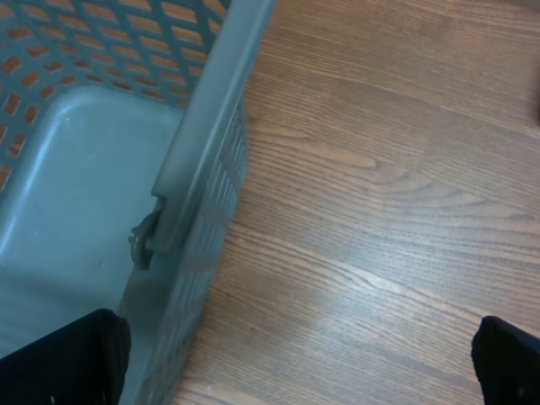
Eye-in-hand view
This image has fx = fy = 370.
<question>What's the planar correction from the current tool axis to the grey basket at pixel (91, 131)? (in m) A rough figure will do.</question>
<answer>0.23 metres to the left / 0.03 metres down</answer>
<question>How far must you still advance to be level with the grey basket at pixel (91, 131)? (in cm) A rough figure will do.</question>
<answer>32 centimetres</answer>
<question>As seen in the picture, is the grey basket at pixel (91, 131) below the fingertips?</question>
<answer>no</answer>
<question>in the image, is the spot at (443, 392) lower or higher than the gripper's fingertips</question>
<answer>lower</answer>
